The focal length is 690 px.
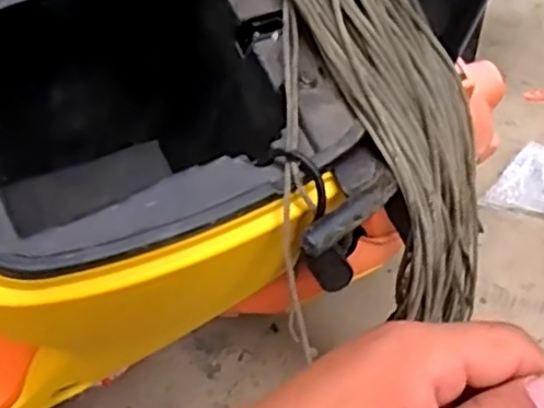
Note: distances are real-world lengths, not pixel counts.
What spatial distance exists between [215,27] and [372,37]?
13.6cm

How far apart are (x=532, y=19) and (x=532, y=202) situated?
557 millimetres

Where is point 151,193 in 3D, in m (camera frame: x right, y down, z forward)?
(-0.078, -0.007, 0.463)

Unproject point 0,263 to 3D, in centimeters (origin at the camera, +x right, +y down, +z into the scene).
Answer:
(-16.7, 3.7, 44.3)

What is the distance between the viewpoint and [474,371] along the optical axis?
222mm

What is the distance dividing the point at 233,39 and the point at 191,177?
0.127 meters

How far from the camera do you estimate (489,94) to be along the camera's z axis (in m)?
0.829

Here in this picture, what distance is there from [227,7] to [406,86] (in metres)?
0.152

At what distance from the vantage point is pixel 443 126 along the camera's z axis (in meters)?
0.474

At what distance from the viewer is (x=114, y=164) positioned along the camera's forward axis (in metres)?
0.741

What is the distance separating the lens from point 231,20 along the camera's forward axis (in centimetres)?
52.6

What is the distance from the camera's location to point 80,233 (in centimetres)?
45.1

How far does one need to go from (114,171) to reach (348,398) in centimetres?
56.9

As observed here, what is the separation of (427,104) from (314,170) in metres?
0.090

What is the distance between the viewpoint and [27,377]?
26.90 inches

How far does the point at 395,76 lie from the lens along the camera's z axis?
0.465 meters

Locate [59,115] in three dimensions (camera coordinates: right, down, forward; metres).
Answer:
(-0.190, -0.079, 0.643)

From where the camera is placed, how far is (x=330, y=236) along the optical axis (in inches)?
17.70
